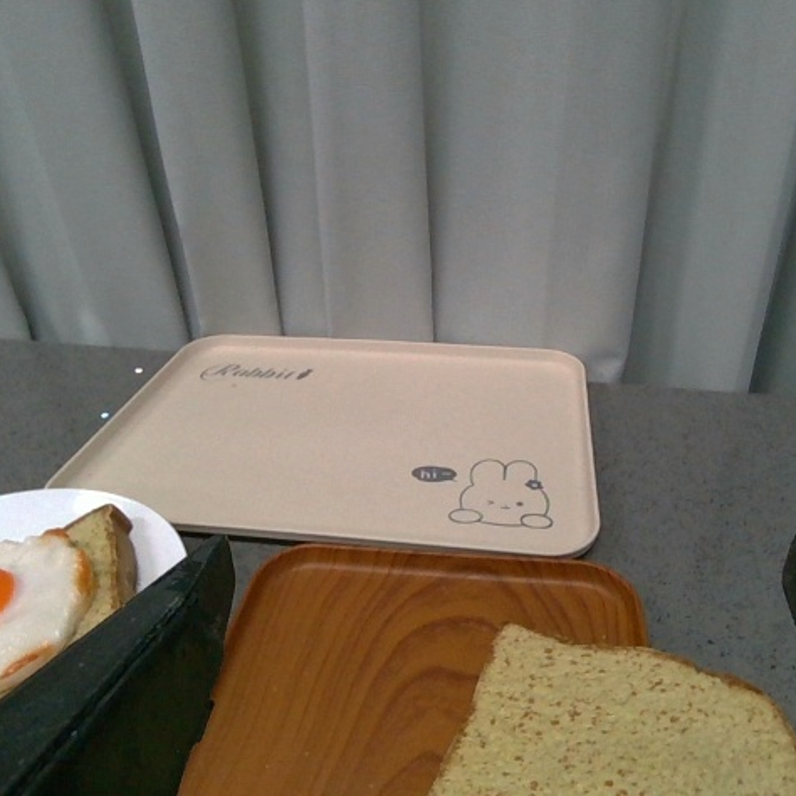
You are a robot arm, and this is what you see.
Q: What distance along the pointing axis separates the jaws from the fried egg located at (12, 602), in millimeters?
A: 162
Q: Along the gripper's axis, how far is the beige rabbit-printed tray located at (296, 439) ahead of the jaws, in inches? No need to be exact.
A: 14
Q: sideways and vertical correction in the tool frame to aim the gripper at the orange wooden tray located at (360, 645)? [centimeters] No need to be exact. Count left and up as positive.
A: 5, -22
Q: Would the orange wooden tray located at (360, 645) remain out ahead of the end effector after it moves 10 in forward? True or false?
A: False.
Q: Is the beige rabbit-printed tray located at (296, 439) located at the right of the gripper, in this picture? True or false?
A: False.
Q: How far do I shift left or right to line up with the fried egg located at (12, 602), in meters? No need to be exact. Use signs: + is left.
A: 0.22
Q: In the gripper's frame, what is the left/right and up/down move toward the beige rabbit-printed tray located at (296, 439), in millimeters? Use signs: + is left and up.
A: 122, -217
